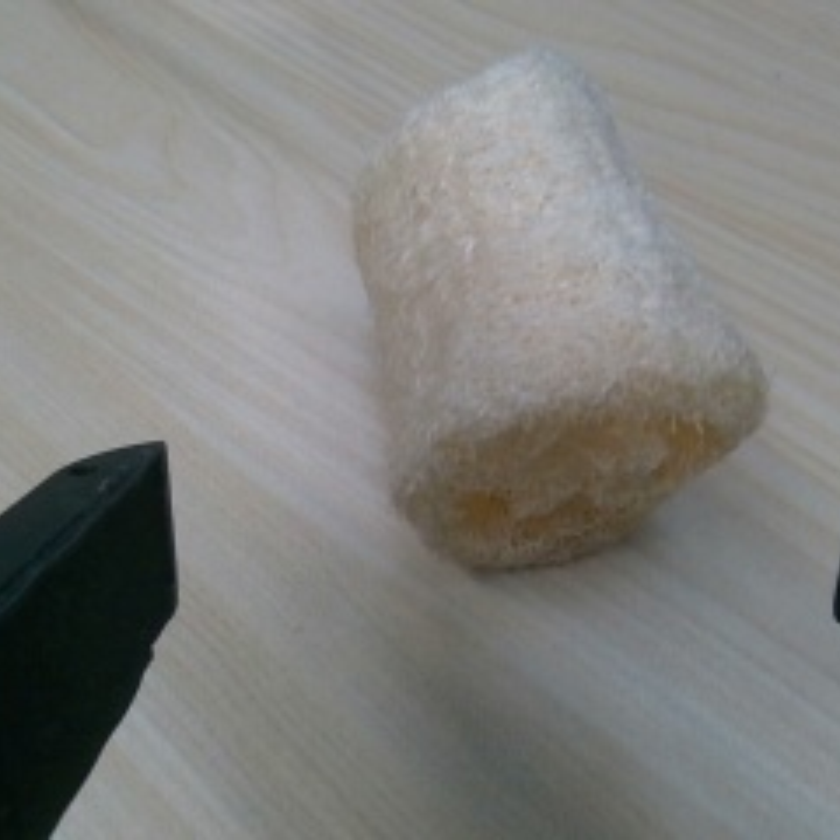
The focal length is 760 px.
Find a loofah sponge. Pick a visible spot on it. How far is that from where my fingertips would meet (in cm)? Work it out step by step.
Where the fingertips would meet: at (489, 464), depth ≈ 11.2 cm
Loofah sponge: at (572, 372), depth ≈ 10.8 cm
Forward = object depth - fingertip depth = 10.8 - 11.2 = -0.4 cm
Right of the fingertips ≈ 1.1 cm
Down from the fingertips ≈ -1.3 cm
Straight-line distance = √(forward² + right² + down²) = √((-0.4)² + 1.1² + (-1.3)²) = 1.7 cm
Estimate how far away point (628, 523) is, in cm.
14.9
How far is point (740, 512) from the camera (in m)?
0.16
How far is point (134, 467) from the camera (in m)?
0.08
